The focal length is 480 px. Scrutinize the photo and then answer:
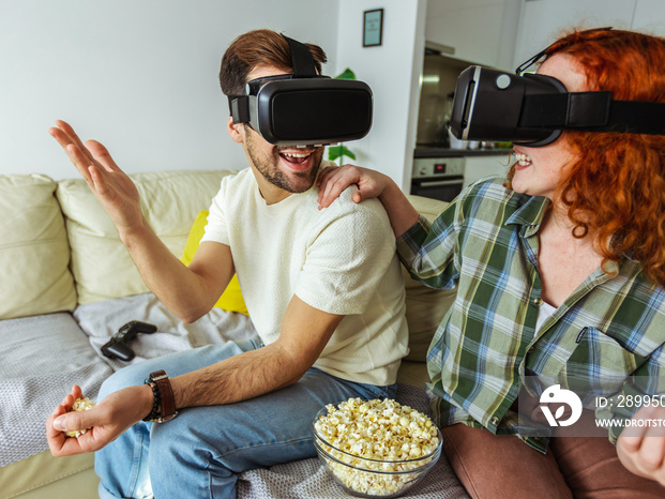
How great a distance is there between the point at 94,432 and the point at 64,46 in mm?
1976

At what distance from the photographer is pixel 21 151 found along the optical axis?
84.5 inches

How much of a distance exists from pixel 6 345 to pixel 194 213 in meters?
0.91

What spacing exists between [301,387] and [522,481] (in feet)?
1.49

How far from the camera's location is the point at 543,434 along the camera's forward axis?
2.94 ft

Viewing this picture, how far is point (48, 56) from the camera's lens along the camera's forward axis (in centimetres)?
212

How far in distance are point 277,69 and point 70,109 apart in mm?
1655

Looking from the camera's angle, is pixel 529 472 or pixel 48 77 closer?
pixel 529 472

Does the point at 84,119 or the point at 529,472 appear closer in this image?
the point at 529,472

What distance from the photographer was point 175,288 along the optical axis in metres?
1.05

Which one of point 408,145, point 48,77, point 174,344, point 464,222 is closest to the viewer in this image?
point 464,222

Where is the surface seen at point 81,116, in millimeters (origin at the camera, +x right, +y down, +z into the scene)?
(-1163, -620, 2261)

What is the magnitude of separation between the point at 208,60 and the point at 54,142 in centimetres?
89

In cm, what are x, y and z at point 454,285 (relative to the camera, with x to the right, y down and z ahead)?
(30, 9, 116)

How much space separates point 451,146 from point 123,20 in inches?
99.9

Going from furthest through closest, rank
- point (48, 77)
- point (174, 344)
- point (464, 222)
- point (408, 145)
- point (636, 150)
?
point (408, 145) → point (48, 77) → point (174, 344) → point (464, 222) → point (636, 150)

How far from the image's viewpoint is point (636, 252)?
2.60 feet

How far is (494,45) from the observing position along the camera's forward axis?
380 cm

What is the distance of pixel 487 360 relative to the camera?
0.96 meters

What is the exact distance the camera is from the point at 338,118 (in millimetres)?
749

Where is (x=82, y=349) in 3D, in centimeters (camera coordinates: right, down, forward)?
(-82, 33, 161)

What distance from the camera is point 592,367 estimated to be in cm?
86

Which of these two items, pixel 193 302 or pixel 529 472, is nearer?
pixel 529 472
